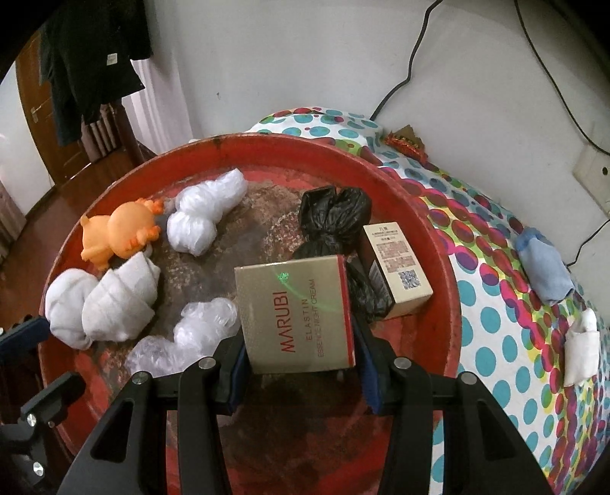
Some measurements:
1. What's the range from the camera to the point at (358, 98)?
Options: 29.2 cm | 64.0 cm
29.2 cm
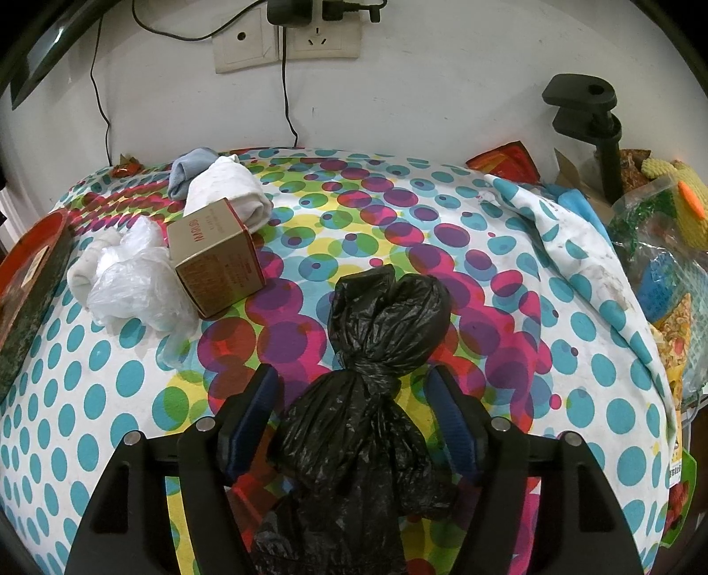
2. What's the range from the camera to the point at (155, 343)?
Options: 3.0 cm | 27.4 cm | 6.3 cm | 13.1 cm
13.1 cm
